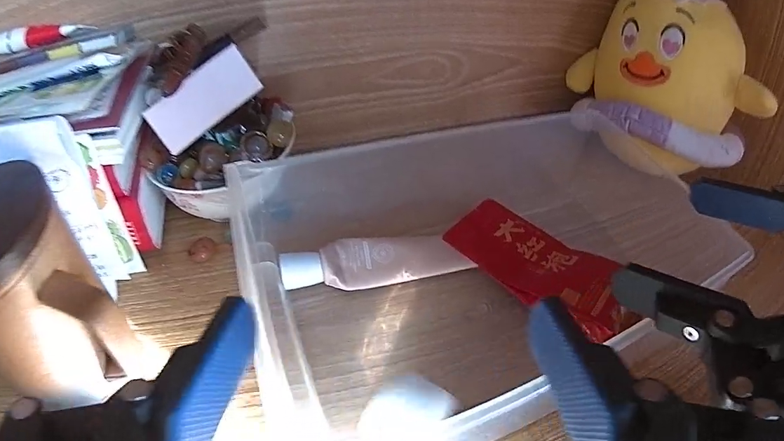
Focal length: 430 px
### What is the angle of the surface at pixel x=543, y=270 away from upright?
75 deg

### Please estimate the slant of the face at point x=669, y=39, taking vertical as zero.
23 deg

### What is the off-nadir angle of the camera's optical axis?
47 deg

